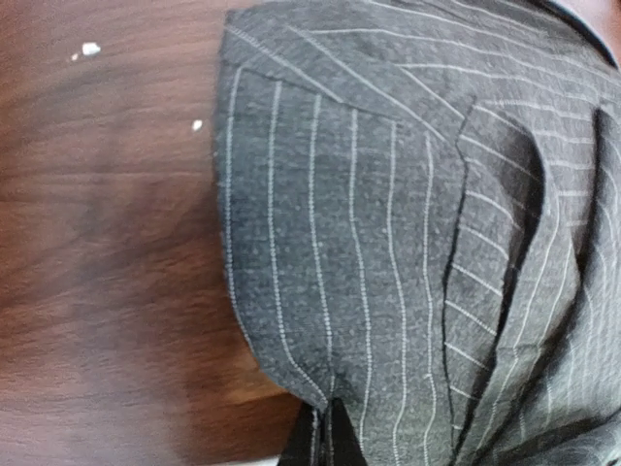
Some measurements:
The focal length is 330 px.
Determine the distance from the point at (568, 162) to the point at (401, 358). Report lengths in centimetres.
I'd say 11.9 centimetres.
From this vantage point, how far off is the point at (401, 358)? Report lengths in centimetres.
Looks like 9.8 centimetres.
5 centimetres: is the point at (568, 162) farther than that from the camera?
Yes.
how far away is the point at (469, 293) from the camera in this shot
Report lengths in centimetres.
Looks like 10.2 centimetres.
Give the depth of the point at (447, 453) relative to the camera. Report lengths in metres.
Roughly 0.105 metres from the viewpoint.
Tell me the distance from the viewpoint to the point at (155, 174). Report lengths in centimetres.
The depth is 8.6 centimetres.
